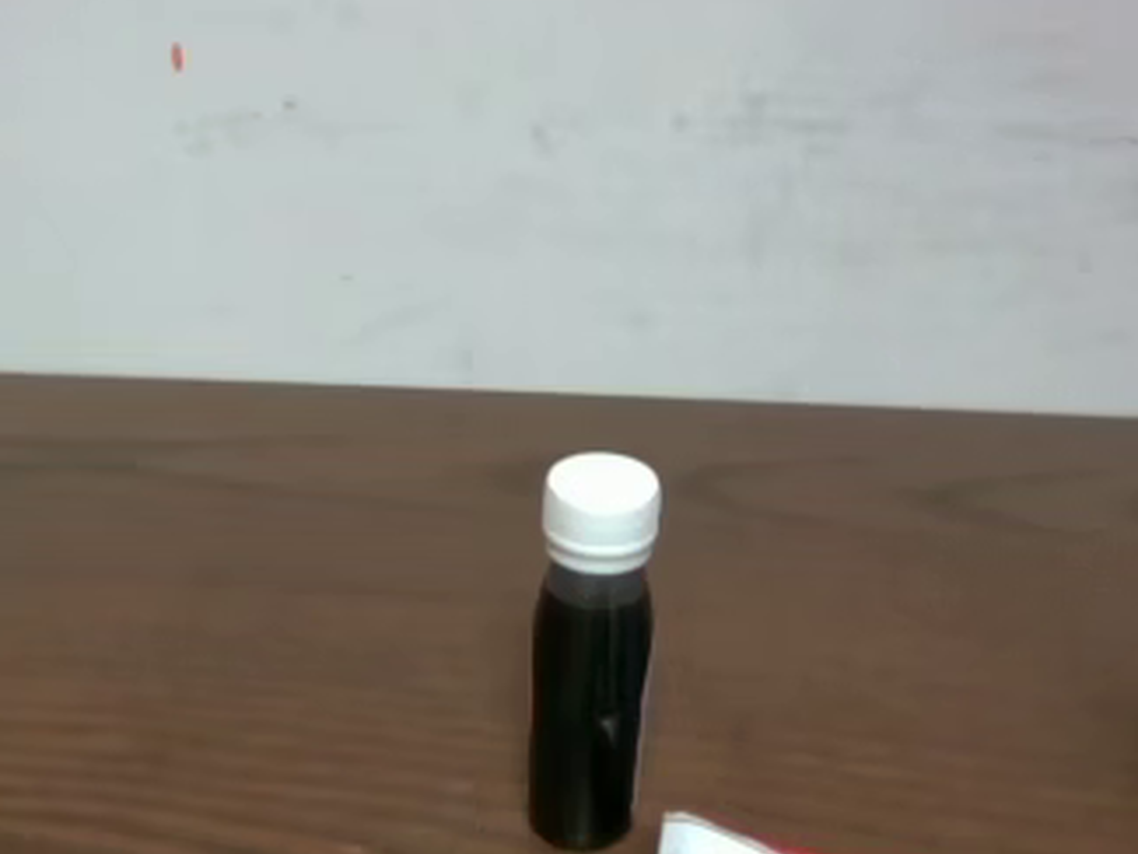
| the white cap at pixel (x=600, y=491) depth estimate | 28.7 cm |
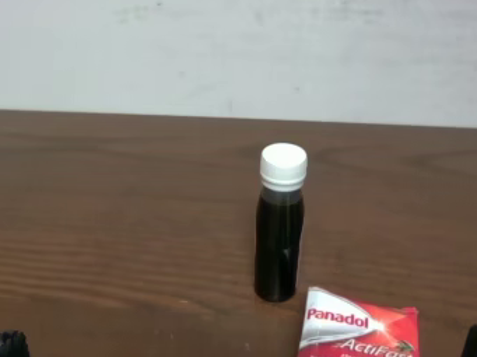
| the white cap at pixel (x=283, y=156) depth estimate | 28.7 cm |
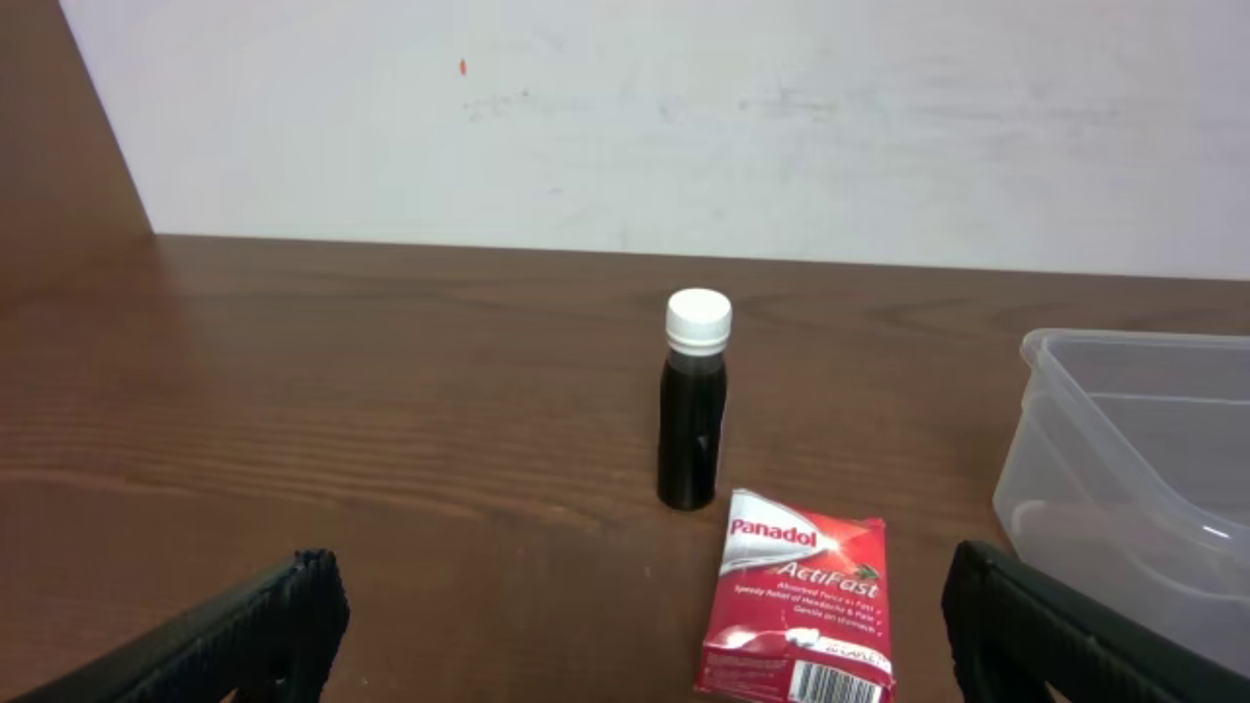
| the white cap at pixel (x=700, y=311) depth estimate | 28.6 cm |
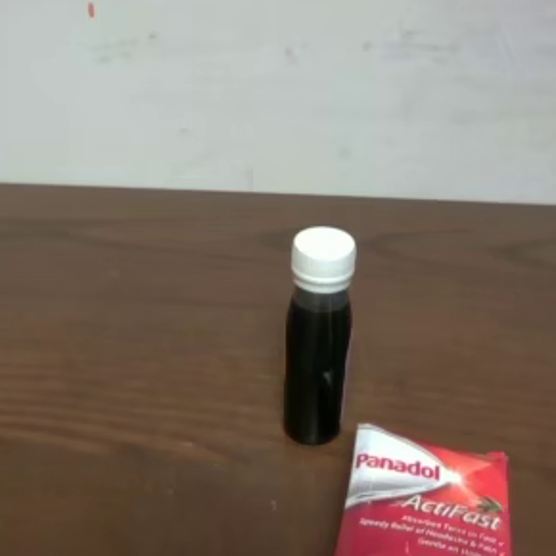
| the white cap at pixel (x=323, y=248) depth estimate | 28.7 cm |
